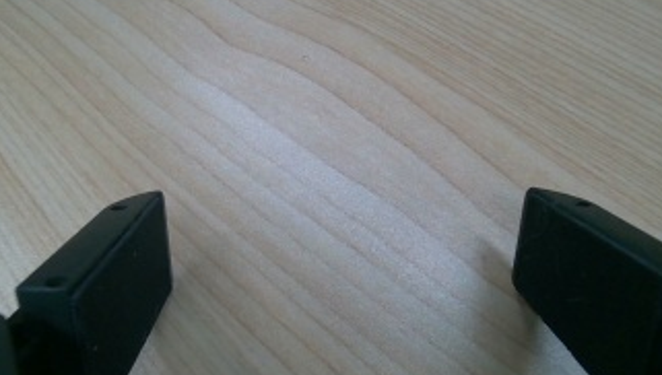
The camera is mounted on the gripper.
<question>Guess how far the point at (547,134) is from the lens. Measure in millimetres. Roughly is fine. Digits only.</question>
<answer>126</answer>
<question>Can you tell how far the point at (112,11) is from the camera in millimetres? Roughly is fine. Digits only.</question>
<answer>141</answer>
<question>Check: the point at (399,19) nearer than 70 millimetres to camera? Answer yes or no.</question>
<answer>no</answer>
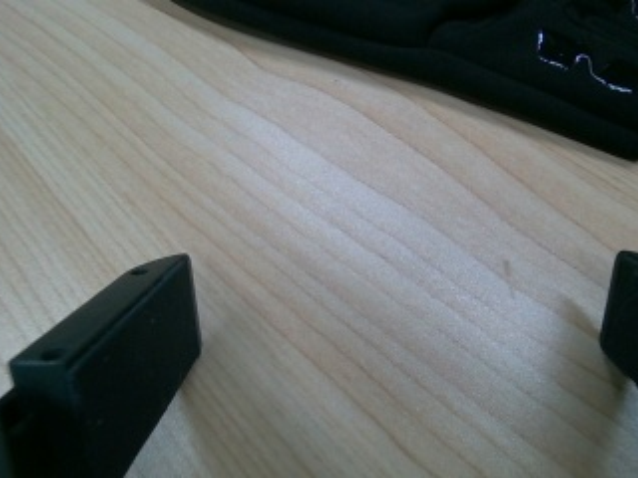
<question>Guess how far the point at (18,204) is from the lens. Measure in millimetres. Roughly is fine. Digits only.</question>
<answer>123</answer>
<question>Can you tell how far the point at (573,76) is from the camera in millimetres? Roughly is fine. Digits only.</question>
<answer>114</answer>
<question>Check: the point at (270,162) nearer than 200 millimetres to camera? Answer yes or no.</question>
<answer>yes</answer>
